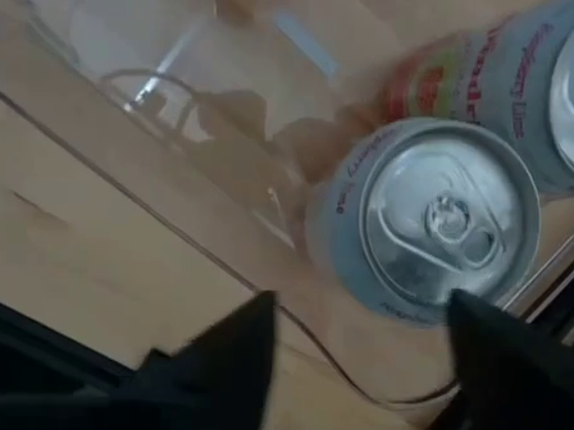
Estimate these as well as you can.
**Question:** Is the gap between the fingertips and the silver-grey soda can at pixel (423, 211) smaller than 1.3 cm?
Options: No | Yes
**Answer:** No

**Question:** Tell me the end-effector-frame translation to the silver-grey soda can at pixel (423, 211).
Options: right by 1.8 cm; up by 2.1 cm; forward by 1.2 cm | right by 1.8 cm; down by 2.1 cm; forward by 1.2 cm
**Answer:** right by 1.8 cm; up by 2.1 cm; forward by 1.2 cm

